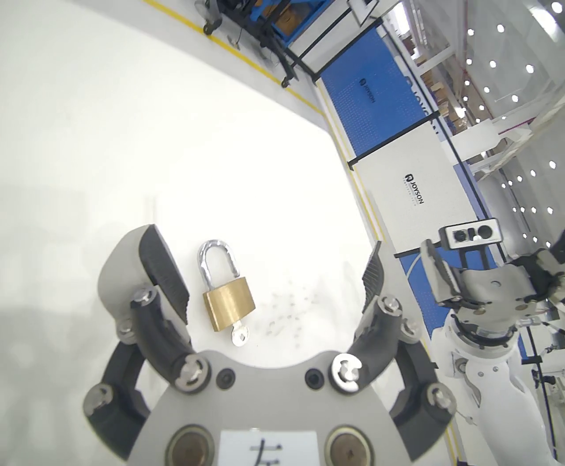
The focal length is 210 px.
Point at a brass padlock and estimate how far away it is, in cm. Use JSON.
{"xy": [228, 303], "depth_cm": 17.4}
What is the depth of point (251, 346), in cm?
19.7
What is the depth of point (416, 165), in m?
2.43
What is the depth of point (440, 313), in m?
2.41
